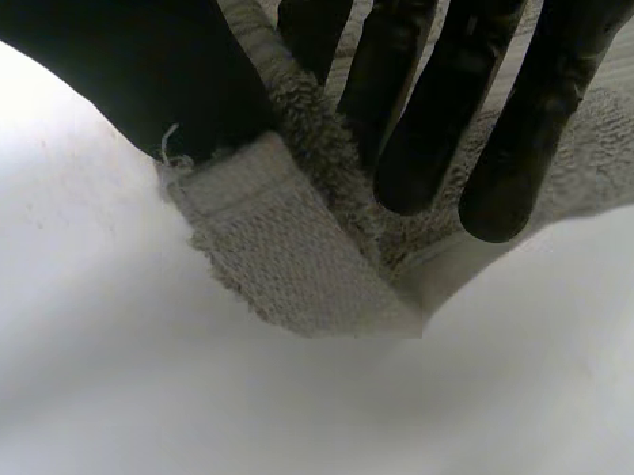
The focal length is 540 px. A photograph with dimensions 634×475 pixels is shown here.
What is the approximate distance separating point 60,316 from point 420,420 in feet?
0.461

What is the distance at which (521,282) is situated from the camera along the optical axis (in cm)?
21.7

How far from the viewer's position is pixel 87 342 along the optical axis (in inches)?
7.78

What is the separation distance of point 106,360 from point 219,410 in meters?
0.045

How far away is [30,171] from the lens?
202mm

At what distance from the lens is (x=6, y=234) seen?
199 millimetres

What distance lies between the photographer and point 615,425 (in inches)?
8.53

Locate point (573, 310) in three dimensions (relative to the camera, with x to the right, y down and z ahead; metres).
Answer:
(0.107, 0.030, 0.219)

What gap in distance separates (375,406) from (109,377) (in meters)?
0.099

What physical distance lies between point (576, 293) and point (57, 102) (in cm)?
22.2

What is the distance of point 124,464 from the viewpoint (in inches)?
7.67

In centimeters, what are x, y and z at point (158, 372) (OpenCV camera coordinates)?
(-5.8, 5.0, 19.9)

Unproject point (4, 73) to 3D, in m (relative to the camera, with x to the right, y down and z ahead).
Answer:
(-0.120, -0.063, 0.205)

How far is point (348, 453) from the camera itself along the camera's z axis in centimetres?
20.3

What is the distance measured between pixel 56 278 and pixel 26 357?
0.098 feet

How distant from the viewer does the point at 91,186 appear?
0.203 metres

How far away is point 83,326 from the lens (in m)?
0.198

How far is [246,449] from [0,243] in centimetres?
11.8
